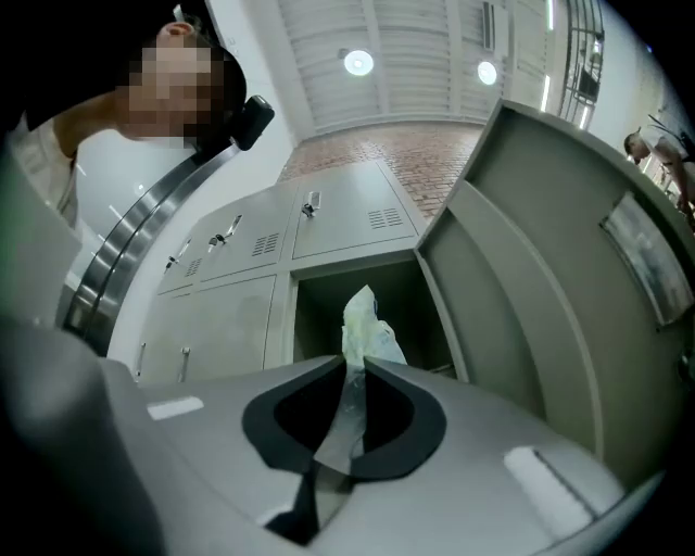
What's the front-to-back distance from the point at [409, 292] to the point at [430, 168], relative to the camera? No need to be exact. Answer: 0.85 m
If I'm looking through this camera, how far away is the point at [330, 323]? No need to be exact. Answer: 0.44 m
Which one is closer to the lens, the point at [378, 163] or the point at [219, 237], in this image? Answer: the point at [219, 237]
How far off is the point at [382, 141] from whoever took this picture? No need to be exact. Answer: 1.86 m
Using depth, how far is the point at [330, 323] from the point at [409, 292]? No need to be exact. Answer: 0.23 m
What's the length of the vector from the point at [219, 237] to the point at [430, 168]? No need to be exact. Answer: 1.61 m
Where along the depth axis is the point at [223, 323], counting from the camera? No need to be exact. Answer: 0.27 m
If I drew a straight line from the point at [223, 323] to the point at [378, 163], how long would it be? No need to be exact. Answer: 0.65 m
